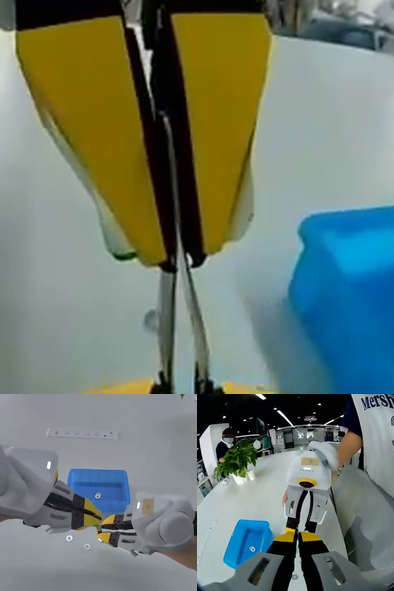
The container near (342, 305) appears at a camera distance of 18.1 centimeters.
The spot at pixel (162, 12) appears at a camera distance of 7.9 centimeters.
The spot at pixel (303, 0) appears at a camera distance of 220.1 centimeters.
The spot at pixel (229, 344) appears at a camera distance of 20.3 centimeters.
The spot at pixel (358, 154) appears at a camera distance of 39.5 centimeters.
The spot at pixel (389, 84) appears at a camera distance of 62.8 centimeters.
The distance from the camera to the spot at pixel (261, 69) is 7.7 centimeters.
